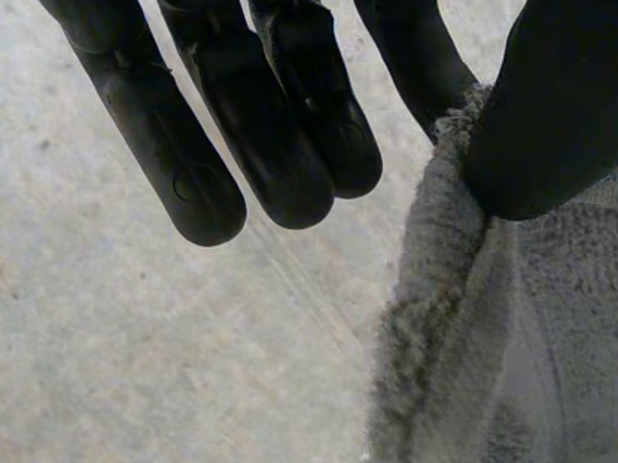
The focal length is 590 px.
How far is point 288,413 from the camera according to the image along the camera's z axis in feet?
2.187

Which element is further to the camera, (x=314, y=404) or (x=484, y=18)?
(x=484, y=18)

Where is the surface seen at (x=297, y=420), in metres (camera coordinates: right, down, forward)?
(-0.013, 0.215, 0.668)

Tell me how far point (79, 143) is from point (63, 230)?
0.312 feet

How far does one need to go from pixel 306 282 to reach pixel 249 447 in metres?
0.194

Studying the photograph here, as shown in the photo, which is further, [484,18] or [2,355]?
[484,18]

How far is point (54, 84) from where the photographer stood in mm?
655

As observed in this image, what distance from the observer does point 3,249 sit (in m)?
0.621

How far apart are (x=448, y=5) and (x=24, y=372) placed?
0.684 metres

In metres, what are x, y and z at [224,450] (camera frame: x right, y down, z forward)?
(-0.091, 0.238, 0.644)

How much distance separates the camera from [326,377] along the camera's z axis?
26.87 inches

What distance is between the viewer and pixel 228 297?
0.668 metres

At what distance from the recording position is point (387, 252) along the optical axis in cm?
72.2

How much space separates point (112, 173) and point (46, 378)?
0.222 m

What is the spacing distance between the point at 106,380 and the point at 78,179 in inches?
8.45

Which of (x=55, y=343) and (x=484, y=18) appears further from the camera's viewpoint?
(x=484, y=18)

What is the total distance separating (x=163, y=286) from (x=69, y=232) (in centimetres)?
11.1

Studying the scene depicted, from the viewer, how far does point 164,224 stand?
662 mm

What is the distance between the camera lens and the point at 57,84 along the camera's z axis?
0.656 m

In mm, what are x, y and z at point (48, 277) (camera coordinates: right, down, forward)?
(-267, 48, 627)

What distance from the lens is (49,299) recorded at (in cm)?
62.5
